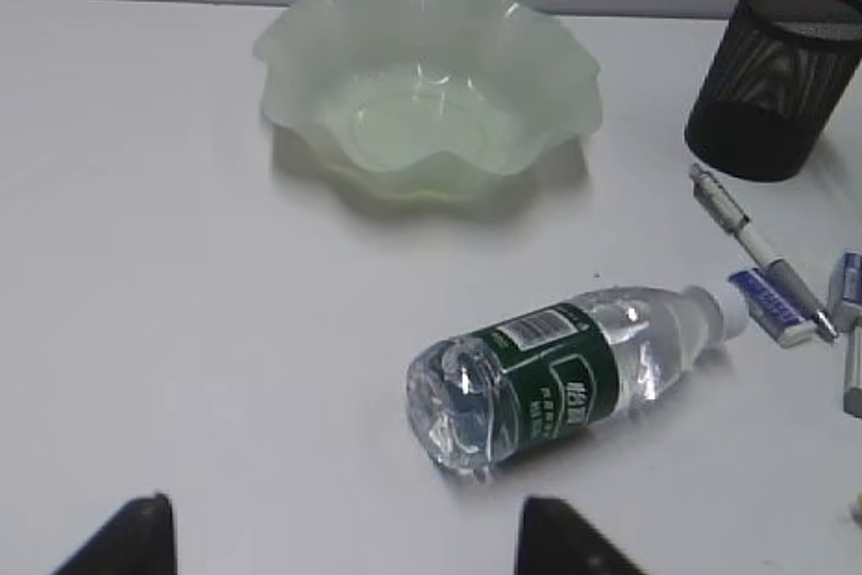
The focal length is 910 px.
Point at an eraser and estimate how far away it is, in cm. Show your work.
Position in the image: (770, 305)
Opposite edges: (736, 274), (804, 341)
Size in pixels = √((804 - 736)² + (341 - 274)²) = 95 px
Physical size ≈ 5.0 cm
Depth = focal length · physical size / size in pixels = 910 · 5.0 / 95 = 47.9 cm
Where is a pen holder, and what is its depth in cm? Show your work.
Position in the image: (798, 36)
Opposite edges: (717, 53), (837, 100)
Size in pixels = √((837 - 717)² + (100 - 53)²) = 129 px
Physical size ≈ 7.4 cm
Depth = focal length · physical size / size in pixels = 910 · 7.4 / 129 = 52.2 cm
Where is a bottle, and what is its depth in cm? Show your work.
Position in the image: (511, 387)
Opposite edges: (555, 305), (599, 418)
Size in pixels = √((599 - 555)² + (418 - 305)²) = 121 px
Physical size ≈ 5.4 cm
Depth = focal length · physical size / size in pixels = 910 · 5.4 / 121 = 40.6 cm
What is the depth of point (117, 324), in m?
0.470
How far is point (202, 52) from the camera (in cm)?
65.4
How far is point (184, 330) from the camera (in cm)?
47.0
